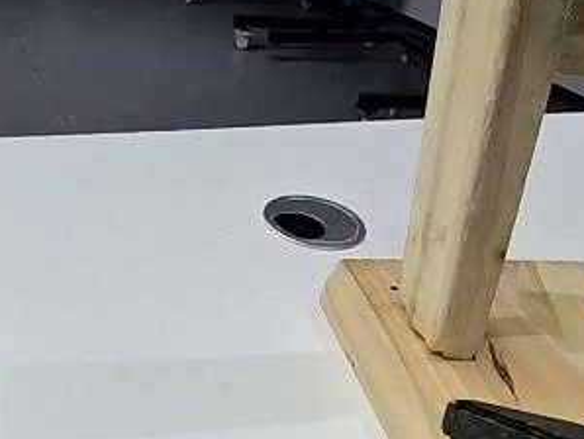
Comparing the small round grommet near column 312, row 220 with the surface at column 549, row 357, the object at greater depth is the small round grommet near column 312, row 220.
